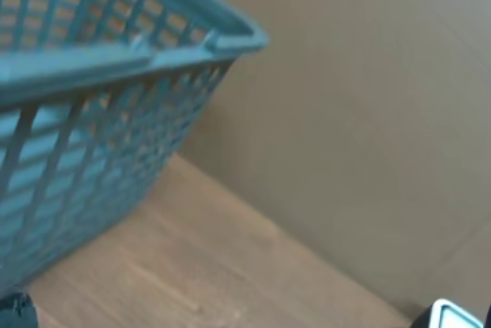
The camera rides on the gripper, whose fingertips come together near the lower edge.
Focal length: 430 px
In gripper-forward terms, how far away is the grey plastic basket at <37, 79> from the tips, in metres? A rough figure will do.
About 0.10 metres, forward only.
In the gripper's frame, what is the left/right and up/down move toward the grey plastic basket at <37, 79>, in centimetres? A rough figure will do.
It's 9 centimetres to the left and 3 centimetres up.
